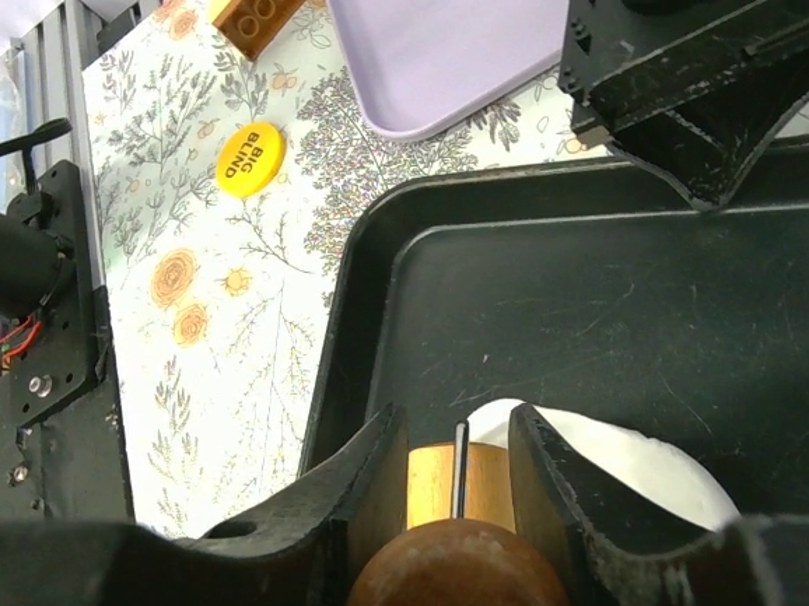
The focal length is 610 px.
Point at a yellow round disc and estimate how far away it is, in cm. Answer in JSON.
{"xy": [248, 161], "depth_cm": 36.9}
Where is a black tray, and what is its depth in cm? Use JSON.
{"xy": [759, 329], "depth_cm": 22.7}
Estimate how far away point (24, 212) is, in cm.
43.8
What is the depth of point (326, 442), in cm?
27.1
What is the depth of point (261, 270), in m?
0.344
